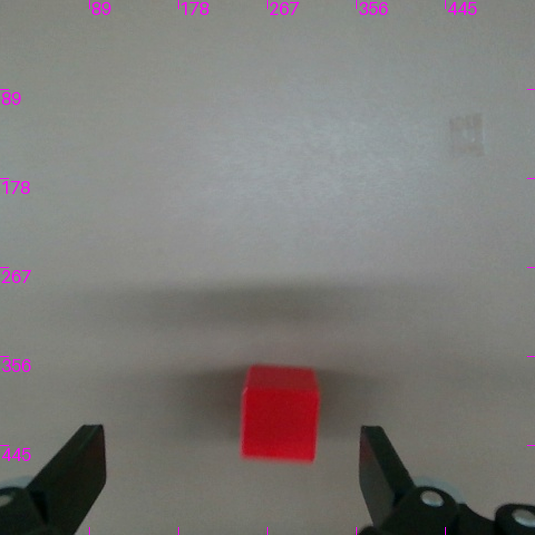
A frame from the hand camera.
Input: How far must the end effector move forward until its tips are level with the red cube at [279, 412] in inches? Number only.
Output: 4.2
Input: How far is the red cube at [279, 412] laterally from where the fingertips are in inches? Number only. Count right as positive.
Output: 0.9
